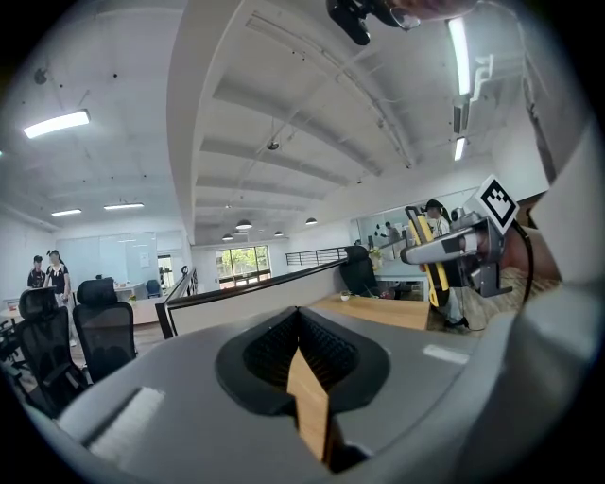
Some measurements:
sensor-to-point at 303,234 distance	6.6m
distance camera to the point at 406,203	4.5m
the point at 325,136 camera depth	2.8m
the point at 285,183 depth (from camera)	5.2m
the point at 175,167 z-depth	1.0m
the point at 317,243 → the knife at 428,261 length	6.4m
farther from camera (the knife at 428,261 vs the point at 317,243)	The point at 317,243
